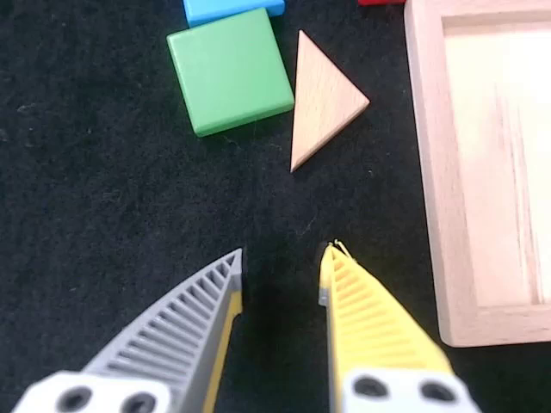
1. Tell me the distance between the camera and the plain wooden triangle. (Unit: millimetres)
131 mm
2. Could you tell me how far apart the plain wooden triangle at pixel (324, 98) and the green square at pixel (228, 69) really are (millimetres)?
33 mm
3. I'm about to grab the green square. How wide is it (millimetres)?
35 mm
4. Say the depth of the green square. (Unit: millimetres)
131 mm
